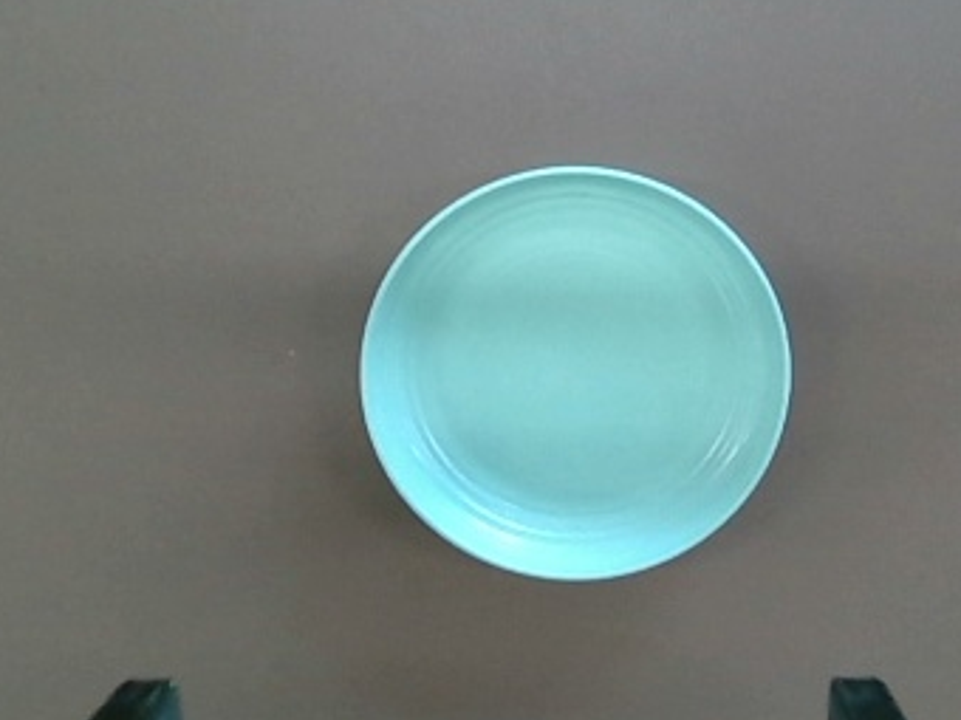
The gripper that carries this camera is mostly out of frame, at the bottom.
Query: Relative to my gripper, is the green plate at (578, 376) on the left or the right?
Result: Right.
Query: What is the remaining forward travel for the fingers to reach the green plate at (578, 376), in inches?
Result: 14.3 in.
